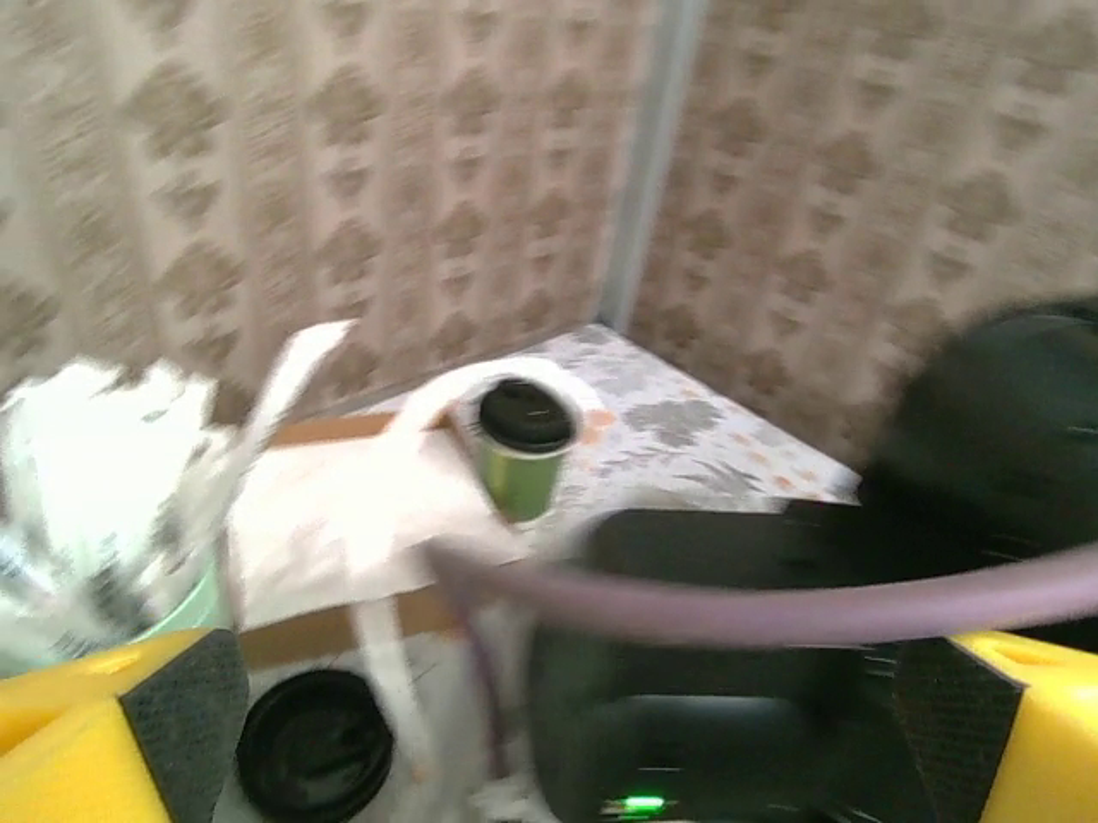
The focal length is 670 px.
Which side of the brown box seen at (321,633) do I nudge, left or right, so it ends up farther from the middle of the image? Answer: right
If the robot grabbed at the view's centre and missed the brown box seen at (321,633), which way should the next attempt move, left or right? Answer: left
